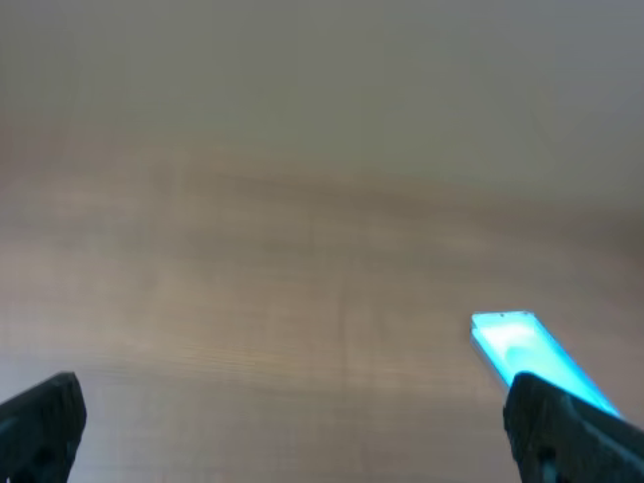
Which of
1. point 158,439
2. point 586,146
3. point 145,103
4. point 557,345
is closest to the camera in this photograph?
point 158,439

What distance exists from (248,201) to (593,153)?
19.74 inches

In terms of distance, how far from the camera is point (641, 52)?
22.32 inches

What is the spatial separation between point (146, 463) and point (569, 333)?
380mm

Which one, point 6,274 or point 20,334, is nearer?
point 20,334

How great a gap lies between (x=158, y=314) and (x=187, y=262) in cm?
7.2

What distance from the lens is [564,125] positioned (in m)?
0.61

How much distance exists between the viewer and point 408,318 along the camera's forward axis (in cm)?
39.1

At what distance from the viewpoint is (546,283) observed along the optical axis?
48.7 centimetres

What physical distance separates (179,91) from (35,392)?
0.55 meters

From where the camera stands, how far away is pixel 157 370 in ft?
0.96

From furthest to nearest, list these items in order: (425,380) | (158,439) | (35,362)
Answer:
(425,380)
(35,362)
(158,439)

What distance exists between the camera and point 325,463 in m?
0.26

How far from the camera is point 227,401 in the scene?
0.935 feet

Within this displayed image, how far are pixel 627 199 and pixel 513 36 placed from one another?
12.97 inches

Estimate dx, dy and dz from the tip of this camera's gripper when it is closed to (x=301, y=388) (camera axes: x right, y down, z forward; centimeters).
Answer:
(-0.9, 7.0, 21.1)

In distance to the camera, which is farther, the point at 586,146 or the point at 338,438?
the point at 586,146

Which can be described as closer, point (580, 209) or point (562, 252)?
point (562, 252)

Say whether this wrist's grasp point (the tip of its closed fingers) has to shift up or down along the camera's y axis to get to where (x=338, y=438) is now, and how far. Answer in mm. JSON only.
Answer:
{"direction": "down", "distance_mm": 93}

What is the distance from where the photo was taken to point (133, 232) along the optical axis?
1.364 feet

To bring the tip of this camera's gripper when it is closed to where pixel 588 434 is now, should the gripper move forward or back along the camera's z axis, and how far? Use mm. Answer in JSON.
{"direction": "back", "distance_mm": 23}

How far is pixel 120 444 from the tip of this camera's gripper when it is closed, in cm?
20.6

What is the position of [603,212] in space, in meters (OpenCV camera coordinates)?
(0.432, -0.045, 0.690)

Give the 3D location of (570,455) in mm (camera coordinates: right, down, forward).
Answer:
(43, 37, 77)

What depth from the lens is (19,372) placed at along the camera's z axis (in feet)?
0.88

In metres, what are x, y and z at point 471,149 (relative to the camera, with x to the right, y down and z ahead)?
(0.211, -0.130, 0.627)

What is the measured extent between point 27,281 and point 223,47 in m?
0.36
